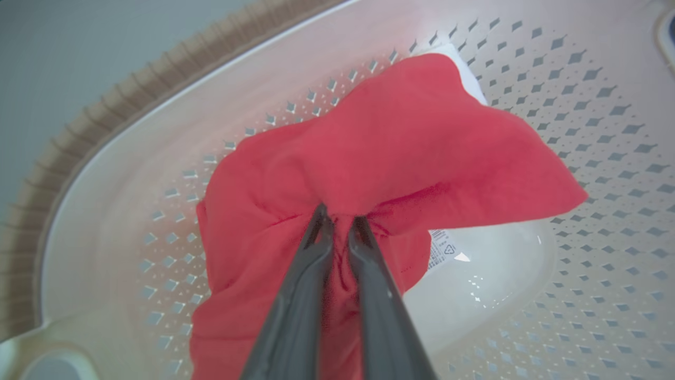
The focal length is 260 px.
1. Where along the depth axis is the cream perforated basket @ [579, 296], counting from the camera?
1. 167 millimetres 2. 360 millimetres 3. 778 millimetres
1
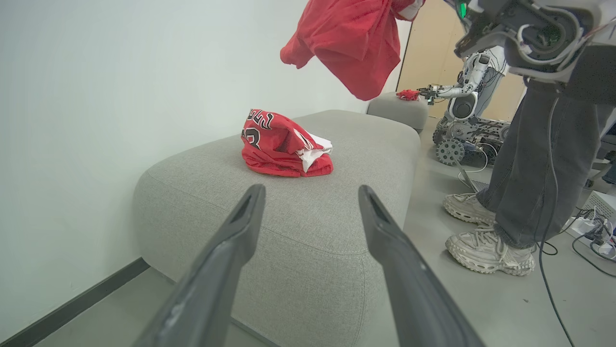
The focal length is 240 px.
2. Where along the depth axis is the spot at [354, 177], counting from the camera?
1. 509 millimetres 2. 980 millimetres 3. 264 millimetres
1
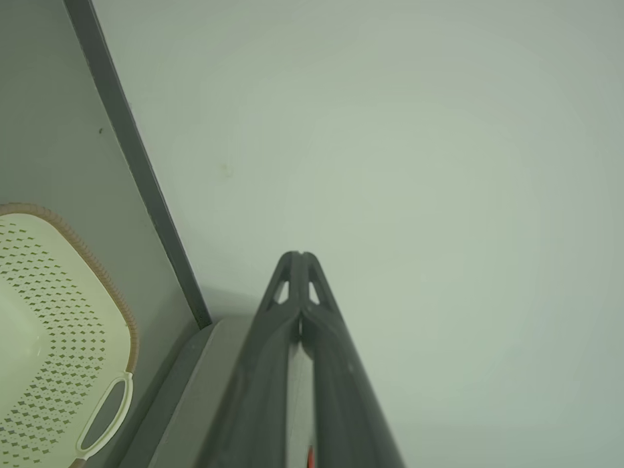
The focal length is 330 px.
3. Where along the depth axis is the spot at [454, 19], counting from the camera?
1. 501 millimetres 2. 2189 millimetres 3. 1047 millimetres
1
